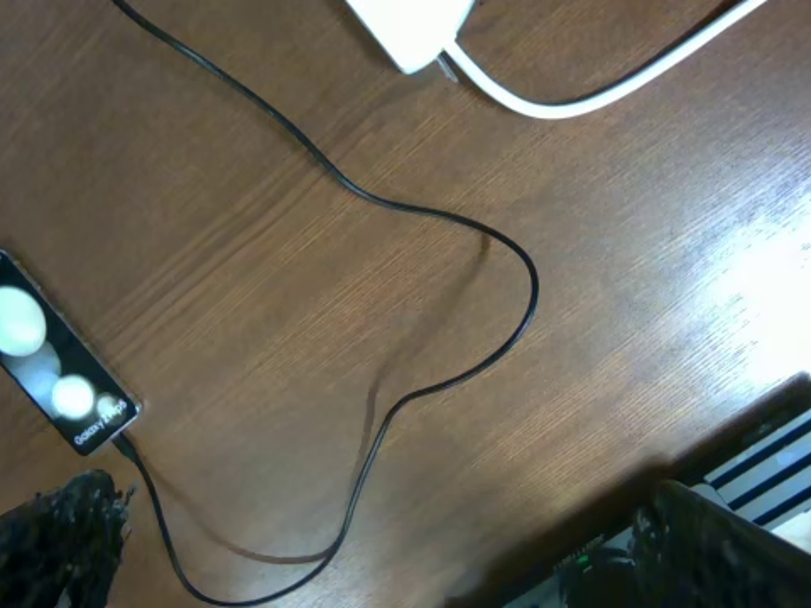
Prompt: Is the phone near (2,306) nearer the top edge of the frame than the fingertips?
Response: Yes.

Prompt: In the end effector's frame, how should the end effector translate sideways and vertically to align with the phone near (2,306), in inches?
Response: Shift 11.8 inches left and 4.2 inches down.

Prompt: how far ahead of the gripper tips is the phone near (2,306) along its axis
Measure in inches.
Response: About 12.2 inches along the axis.

